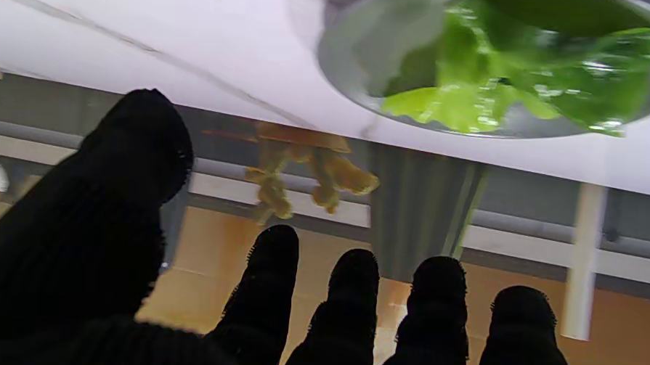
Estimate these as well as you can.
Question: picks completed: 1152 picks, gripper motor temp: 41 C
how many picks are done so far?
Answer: 1152 picks are done.

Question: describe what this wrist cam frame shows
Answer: Black gripper fingers reach toward a white surface holding a shiny plate of green leaves, with a yellowish knobbly item and a grey ribbed object behind.

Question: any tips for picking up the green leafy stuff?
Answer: Use a light, gentle grip so the leaves don't get crushed or torn.

Question: Say the depth of pixel 306,40. (in inches)
Answer: roughly 9.8 inches

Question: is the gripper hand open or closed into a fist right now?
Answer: It's open, with the fingers spread apart.

